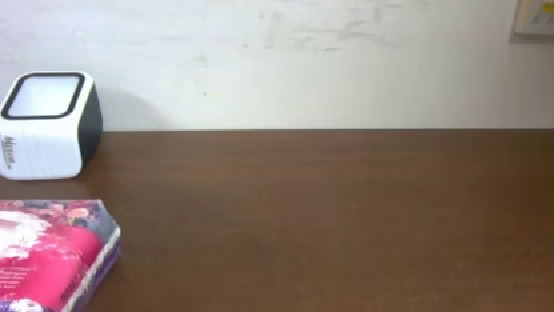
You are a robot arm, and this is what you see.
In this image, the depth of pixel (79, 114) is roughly 513 millimetres.
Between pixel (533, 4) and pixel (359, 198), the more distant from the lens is pixel (533, 4).
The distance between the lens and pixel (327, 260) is 371 millimetres.
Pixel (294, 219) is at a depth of 431 millimetres.
